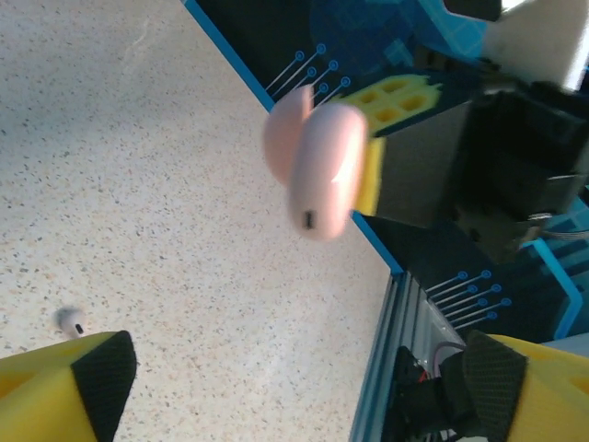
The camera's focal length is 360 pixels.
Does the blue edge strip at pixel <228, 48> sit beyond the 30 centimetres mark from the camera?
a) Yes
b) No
a
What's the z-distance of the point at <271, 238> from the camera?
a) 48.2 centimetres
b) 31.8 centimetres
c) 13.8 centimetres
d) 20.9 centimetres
a
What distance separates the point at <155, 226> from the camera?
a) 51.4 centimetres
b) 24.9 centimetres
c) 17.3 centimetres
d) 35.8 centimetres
d
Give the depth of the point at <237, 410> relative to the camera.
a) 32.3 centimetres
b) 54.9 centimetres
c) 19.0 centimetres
a
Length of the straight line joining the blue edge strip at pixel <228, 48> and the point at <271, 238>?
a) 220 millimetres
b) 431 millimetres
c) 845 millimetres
b
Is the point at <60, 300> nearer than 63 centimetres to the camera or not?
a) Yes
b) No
a
